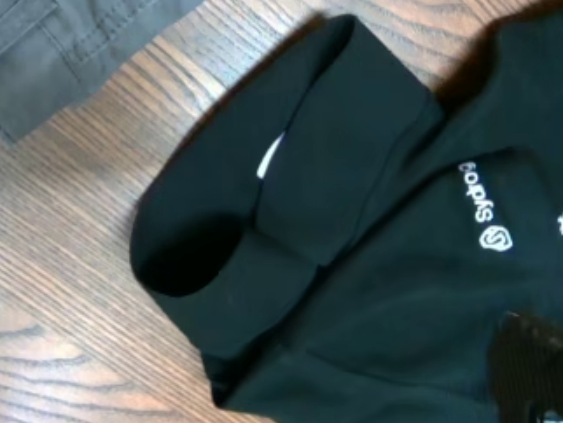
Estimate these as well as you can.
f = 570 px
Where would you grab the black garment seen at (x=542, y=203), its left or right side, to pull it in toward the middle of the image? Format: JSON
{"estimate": "left"}
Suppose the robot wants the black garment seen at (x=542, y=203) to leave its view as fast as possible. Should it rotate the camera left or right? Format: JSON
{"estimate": "left"}
